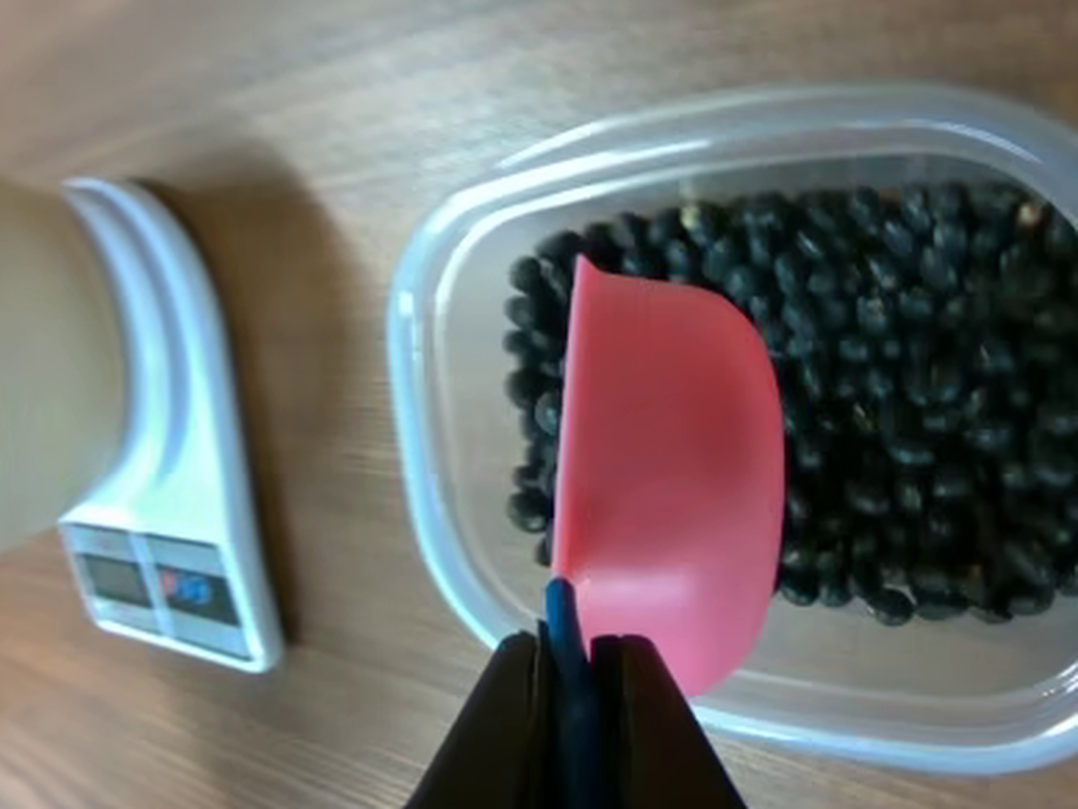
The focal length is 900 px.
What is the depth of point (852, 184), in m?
0.19
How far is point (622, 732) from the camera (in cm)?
7.1
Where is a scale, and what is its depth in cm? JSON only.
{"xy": [162, 530], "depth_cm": 39.6}
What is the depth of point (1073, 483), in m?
0.17
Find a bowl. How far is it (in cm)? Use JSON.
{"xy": [962, 696], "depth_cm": 15.6}
